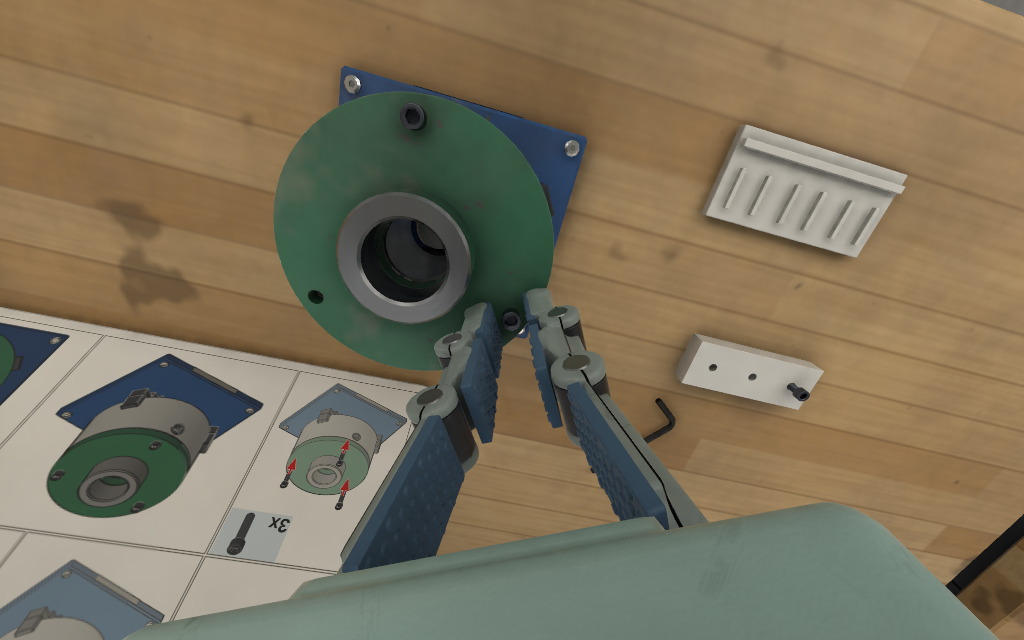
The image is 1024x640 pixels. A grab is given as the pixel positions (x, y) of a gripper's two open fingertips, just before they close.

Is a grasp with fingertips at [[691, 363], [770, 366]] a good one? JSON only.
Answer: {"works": false, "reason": "too_narrow"}

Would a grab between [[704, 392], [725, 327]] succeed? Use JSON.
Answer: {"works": true}

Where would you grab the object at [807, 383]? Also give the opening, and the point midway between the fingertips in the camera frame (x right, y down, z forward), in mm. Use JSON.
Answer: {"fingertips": [[726, 398], [761, 336]], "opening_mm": 62, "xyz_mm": [199, 42, 324]}

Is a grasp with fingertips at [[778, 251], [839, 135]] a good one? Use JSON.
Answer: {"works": true}

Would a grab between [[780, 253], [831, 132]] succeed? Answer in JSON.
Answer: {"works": true}

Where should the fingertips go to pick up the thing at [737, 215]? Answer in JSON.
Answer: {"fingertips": [[770, 249], [832, 132]]}

